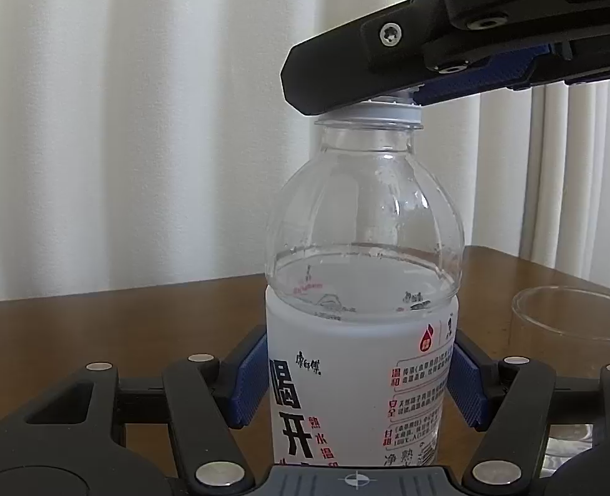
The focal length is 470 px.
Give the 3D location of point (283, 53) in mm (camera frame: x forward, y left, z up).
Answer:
(518, 30, 227)

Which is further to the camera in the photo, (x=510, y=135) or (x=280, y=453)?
(x=510, y=135)

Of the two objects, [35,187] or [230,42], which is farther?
[230,42]

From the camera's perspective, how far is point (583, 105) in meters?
0.635

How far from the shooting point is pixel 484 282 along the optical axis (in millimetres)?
507

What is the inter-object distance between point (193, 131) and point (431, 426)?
434 millimetres

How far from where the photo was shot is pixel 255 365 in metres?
0.122

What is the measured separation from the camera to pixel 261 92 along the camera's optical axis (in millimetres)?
522

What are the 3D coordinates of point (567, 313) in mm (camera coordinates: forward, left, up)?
(223, -141, -37)

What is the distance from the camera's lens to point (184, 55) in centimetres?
46.1

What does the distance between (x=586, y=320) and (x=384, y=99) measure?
0.178m

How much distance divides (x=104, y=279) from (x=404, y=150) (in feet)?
1.474

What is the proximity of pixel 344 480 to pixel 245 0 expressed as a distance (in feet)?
1.735

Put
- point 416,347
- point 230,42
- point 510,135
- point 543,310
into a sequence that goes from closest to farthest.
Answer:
point 416,347
point 543,310
point 230,42
point 510,135

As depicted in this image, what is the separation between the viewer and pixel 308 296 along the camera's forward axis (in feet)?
0.407

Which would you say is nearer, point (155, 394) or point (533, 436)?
point (533, 436)

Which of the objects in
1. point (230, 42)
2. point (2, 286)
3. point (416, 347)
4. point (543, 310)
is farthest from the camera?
point (230, 42)

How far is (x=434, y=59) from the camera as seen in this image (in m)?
0.081

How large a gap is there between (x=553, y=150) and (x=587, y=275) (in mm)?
302

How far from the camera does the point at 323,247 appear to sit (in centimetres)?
12.3

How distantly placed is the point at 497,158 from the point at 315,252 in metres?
0.639

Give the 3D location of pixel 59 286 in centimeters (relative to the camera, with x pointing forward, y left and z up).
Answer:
(45.4, 26.6, -4.2)

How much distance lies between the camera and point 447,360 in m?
0.128
